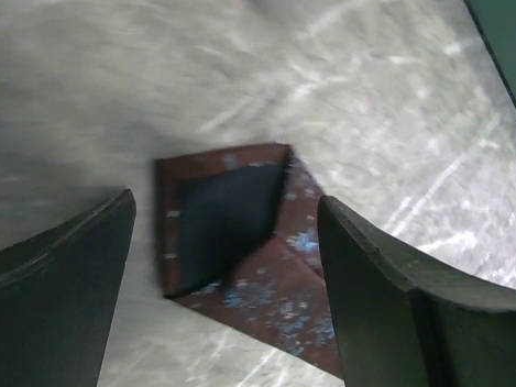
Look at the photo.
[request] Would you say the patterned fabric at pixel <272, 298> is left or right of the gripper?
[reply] right
